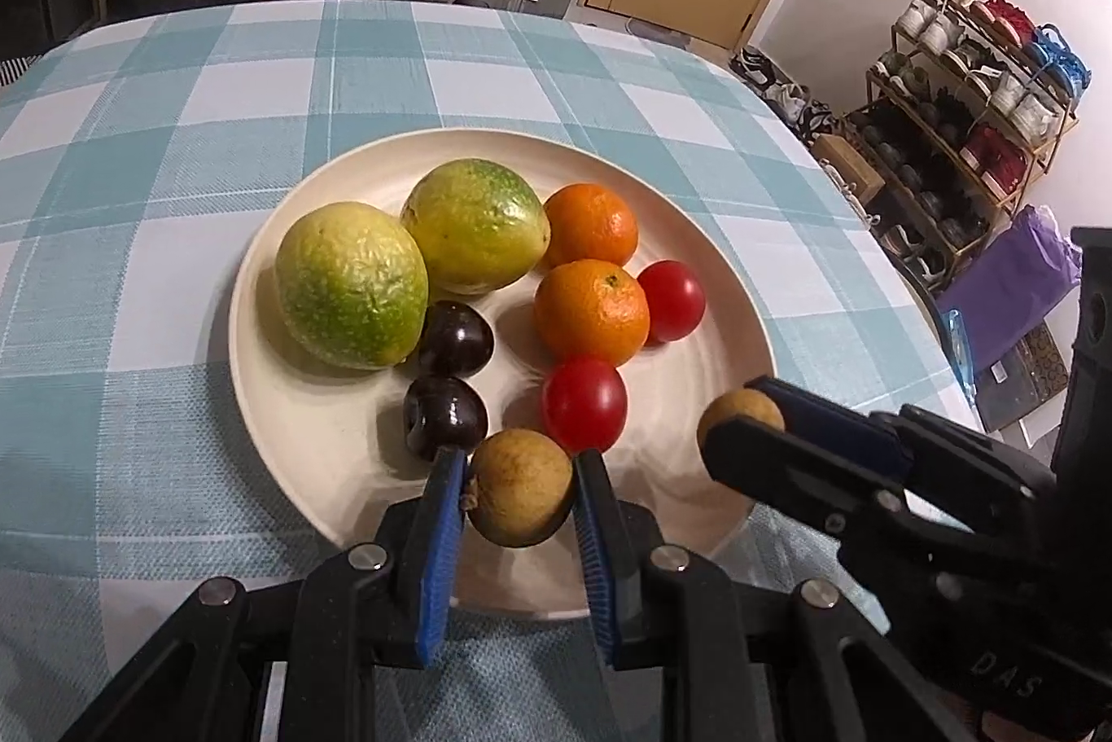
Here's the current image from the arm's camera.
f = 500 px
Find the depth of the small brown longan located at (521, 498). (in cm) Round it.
11 cm
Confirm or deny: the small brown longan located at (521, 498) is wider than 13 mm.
yes
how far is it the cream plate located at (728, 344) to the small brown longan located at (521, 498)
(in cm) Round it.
13 cm
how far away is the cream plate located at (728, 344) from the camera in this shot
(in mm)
200 mm
